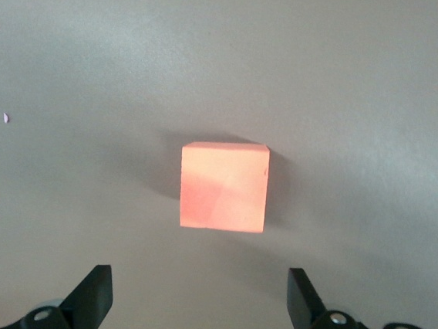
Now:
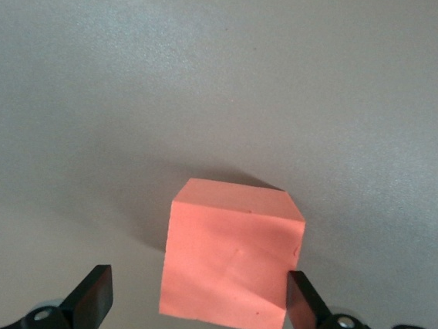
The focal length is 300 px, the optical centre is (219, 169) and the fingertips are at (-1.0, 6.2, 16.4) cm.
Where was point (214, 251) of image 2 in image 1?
[212, 178]
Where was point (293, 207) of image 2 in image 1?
[265, 148]
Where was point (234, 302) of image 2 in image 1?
[229, 211]
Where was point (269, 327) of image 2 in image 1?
[254, 226]
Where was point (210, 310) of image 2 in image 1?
[214, 218]
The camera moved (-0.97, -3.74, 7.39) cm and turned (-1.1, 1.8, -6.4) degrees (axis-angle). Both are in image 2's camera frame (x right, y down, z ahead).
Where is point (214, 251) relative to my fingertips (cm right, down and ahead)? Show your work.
In image 1: (212, 178)
Lens distortion: small
With the camera's turn undone = (212, 178) rotated by (1.1, -1.8, 6.4) degrees = (202, 171)
Parallax in y = 171 - 251 = -80 px
Pixels from centre = 171 - 169 = 2 px
Depth = (focal length * move down - pixels from centre * move ahead) / parallax = (300 * (-3.74) - 2 * 7.39) / (-80) = (-1122 - 14.78) / (-80) = -1136.78 / (-80) = 14.2 cm
Right of the camera = (x - centre x) * depth / focal length = (214 - 219) * 14.2 / 300 = -0.2 cm
Down from the camera = (y - centre y) * depth / focal length = (251 - 169) * 14.2 / 300 = 3.9 cm
From the fingertips = (right, down, depth) - fingertips = (-0.2, 3.9, 14.2) - (-1.0, 6.2, 16.4) = (0.8, -2.3, -2.2) cm
Between the fingers? no
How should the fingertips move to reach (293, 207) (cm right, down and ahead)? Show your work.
In image 1: (265, 148)
Lens distortion: small
With the camera's turn undone = (265, 148) rotated by (1.1, -1.8, 6.4) degrees = (258, 147)
Parallax in y = 147 - 207 = -60 px
Pixels from centre = 147 - 169 = -22 px
Depth = (focal length * move down - pixels from centre * move ahead) / parallax = (300 * (-3.74) - (-22) * 7.39) / (-60) = (-1122 - (-162.58)) / (-60) = -959.42 / (-60) = 16.0 cm
Right of the camera = (x - centre x) * depth / focal length = (293 - 219) * 16.0 / 300 = 3.9 cm
Down from the camera = (y - centre y) * depth / focal length = (207 - 169) * 16.0 / 300 = 2.0 cm
From the fingertips = (right, down, depth) - fingertips = (3.9, 2.0, 16.0) - (-1.0, 6.2, 16.4) = (4.9, -4.2, -0.4) cm
Between the fingers? no
